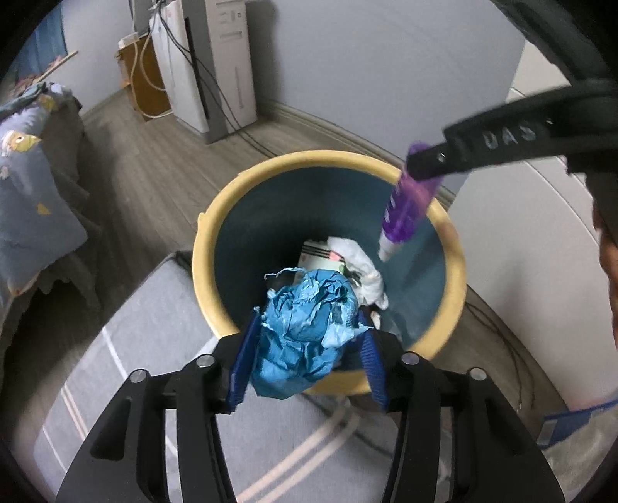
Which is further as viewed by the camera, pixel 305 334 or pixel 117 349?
pixel 117 349

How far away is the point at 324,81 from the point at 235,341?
72.4 cm

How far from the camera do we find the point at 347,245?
0.359 meters

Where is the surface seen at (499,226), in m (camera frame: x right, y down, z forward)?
(0.339, -0.052, 0.323)

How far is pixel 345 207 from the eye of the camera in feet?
1.080

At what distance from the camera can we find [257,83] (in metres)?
0.745

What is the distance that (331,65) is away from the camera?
0.500 meters

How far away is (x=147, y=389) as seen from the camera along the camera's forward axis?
0.177 feet

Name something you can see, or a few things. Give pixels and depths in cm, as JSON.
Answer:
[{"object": "crumpled blue paper wad", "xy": [305, 329], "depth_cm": 9.7}, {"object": "yellow-rimmed trash bin", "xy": [201, 271], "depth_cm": 18.6}]

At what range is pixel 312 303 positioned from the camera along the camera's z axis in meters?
0.103

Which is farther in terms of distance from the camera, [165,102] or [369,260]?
[165,102]

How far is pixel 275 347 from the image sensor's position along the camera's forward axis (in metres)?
0.096

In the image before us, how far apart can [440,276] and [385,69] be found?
19.86 inches

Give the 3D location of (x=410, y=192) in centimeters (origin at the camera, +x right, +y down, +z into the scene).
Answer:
(7.0, -4.3, 15.0)

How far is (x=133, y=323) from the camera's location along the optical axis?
19.1cm

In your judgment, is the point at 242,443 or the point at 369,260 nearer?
the point at 242,443

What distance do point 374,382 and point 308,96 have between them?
2.609 ft

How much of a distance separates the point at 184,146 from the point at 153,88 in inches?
22.97
